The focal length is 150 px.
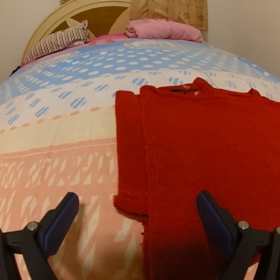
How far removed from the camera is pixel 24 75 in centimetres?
58.0

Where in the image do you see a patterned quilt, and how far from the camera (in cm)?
[40,135], 18.3 cm

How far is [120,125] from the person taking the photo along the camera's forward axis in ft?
0.59

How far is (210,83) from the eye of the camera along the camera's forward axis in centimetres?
29.5

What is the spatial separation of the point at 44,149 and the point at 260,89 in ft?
1.70

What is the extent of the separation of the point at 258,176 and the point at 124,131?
157 millimetres

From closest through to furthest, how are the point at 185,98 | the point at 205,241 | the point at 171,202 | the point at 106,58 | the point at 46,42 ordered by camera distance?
the point at 205,241
the point at 171,202
the point at 185,98
the point at 106,58
the point at 46,42

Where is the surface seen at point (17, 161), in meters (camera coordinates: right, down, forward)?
(-0.156, 0.024, 0.150)

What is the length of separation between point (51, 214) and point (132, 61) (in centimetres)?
46.1

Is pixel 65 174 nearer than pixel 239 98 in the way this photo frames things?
Yes

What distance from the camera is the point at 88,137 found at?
0.578ft

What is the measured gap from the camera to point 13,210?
0.342 ft

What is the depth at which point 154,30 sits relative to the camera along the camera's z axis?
99.0cm

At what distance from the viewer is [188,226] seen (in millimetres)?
92

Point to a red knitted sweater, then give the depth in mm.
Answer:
(215, 151), 149 mm

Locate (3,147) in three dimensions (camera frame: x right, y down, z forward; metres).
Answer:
(-0.214, 0.006, 0.171)

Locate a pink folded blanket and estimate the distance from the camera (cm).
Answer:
[165,29], 99.1 cm

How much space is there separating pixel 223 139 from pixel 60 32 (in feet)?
5.46

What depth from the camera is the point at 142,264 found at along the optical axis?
0.262ft

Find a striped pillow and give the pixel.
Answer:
(60, 42)

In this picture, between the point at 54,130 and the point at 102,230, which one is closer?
the point at 102,230

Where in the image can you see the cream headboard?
(80, 13)
